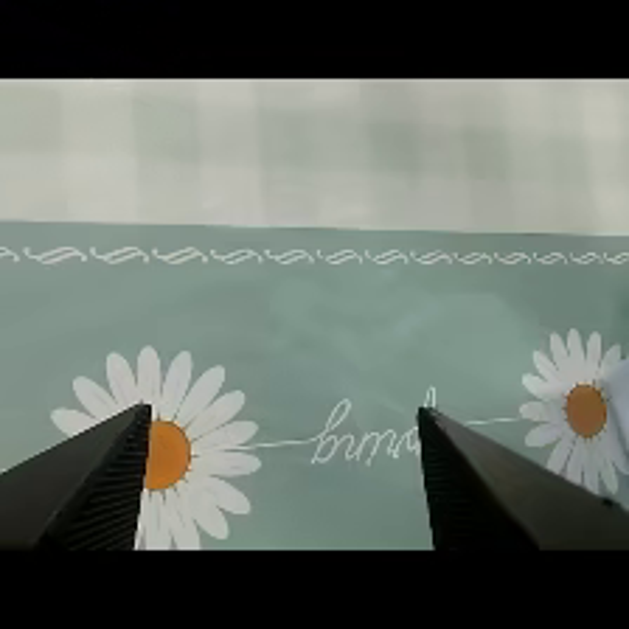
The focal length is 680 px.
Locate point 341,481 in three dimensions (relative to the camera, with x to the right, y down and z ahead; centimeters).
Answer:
(2.9, 9.6, 41.5)

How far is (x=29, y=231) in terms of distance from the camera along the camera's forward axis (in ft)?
1.22

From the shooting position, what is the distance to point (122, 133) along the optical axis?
0.40m

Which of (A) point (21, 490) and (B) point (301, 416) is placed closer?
(A) point (21, 490)

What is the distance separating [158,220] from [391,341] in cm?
16.7

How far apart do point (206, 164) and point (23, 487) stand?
1.149 ft

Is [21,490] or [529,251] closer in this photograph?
[21,490]

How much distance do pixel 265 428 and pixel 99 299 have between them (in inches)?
4.78

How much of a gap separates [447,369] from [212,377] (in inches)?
6.44

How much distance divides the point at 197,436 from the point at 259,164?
0.17 metres

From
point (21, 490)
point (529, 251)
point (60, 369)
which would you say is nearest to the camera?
point (21, 490)

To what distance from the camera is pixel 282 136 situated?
439 millimetres

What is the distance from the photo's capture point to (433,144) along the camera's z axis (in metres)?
0.48

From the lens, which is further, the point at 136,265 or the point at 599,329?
the point at 599,329

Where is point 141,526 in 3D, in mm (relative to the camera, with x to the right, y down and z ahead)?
(-82, 109, 366)

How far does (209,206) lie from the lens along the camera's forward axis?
16.22 inches

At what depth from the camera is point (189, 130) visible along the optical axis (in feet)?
1.36

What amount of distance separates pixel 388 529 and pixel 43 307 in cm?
24.6

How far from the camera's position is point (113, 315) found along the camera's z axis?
0.38m

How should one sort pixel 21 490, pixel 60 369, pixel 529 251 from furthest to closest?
pixel 529 251 > pixel 60 369 > pixel 21 490

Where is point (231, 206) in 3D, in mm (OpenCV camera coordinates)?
(-38, -74, 417)

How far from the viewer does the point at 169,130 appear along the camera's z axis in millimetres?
411

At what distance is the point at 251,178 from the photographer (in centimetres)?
42.5
